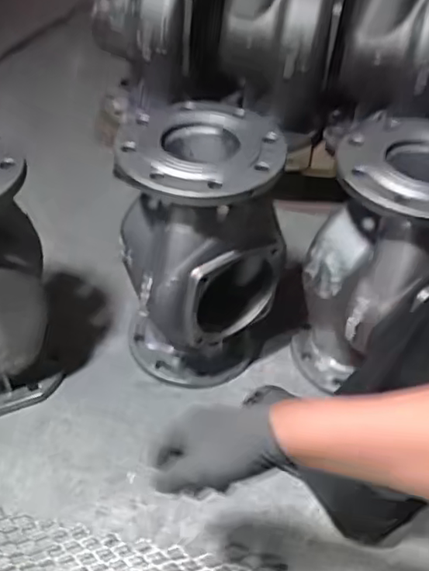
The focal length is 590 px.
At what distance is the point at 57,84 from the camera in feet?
6.20

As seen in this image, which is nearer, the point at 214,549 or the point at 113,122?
the point at 214,549

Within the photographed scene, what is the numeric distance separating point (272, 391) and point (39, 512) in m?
0.37

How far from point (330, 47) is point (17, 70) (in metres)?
1.01

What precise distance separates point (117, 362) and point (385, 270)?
0.45 meters

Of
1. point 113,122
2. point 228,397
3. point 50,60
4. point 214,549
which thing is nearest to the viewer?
point 214,549

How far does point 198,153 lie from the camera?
823mm

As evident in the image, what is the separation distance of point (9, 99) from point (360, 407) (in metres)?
1.65

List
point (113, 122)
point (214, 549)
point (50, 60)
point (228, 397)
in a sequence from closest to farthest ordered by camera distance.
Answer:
1. point (214, 549)
2. point (228, 397)
3. point (113, 122)
4. point (50, 60)

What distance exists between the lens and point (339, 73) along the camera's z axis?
1.21m

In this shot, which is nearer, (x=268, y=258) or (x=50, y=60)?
(x=268, y=258)

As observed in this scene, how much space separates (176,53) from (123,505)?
2.598 feet

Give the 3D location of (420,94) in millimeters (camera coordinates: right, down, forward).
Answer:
(360, -325, 1118)

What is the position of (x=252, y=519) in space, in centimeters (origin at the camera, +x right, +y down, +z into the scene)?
(5.2, 32.7, 78.6)

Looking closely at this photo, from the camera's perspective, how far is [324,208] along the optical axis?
1.30 metres

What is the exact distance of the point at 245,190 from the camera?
2.362 ft

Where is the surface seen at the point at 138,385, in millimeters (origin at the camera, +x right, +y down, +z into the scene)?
(-125, 167, 950)

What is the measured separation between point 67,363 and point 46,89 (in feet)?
3.87

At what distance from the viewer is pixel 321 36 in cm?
115.5

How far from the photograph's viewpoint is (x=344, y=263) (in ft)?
2.82

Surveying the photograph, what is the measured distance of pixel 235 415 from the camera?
0.53 meters

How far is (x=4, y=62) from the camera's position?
1759 millimetres

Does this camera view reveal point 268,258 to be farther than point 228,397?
No
